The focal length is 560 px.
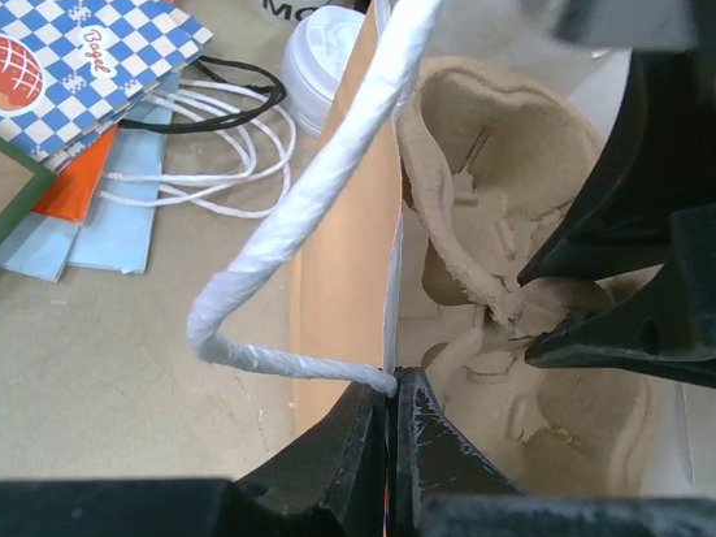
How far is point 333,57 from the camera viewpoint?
40.4 cm

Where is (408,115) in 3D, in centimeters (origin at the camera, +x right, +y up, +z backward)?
(1.7, 5.0, -18.2)

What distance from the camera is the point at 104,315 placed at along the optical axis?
367 mm

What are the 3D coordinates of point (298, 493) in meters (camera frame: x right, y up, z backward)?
(-0.007, -0.029, -0.072)

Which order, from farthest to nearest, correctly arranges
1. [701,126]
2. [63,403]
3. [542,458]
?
[63,403] > [542,458] > [701,126]

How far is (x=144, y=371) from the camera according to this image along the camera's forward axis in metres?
0.362

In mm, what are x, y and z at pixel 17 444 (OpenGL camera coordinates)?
(-191, -100, -335)

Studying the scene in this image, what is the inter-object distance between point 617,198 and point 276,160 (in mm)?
324

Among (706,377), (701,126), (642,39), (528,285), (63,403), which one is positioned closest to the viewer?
(642,39)

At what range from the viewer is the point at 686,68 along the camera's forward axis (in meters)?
0.095

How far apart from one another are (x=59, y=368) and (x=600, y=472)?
0.310m

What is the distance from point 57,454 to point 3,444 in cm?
2.8

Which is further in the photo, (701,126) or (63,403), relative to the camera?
(63,403)

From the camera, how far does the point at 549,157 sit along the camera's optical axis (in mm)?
230

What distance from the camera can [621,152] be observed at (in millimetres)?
126

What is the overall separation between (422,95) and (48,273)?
0.883ft

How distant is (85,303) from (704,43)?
0.380 m

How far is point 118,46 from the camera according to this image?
0.379m

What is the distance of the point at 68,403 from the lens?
1.139ft

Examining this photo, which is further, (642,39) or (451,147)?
(451,147)

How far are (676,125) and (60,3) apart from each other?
39.4 centimetres

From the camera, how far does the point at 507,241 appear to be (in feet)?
0.756
